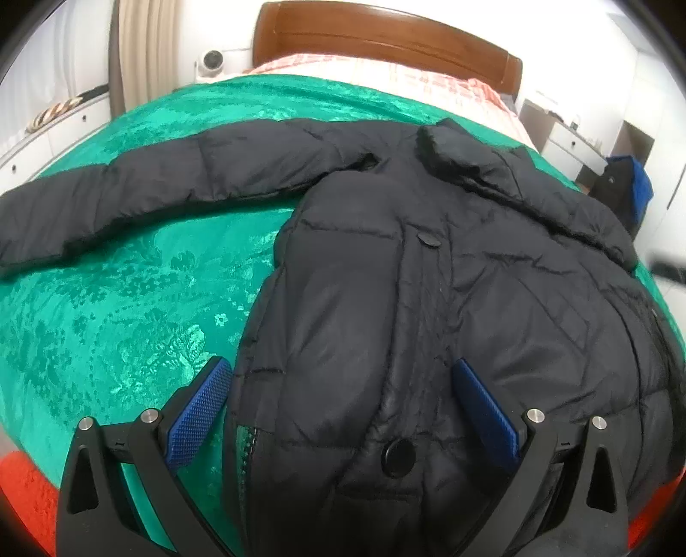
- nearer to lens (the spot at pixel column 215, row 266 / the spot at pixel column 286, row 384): The spot at pixel column 286, row 384
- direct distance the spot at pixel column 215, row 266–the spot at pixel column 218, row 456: 11 cm
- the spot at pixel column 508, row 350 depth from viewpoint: 10 cm
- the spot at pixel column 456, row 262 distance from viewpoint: 14 cm
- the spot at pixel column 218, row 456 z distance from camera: 8 cm
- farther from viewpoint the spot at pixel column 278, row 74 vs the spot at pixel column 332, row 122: The spot at pixel column 278, row 74
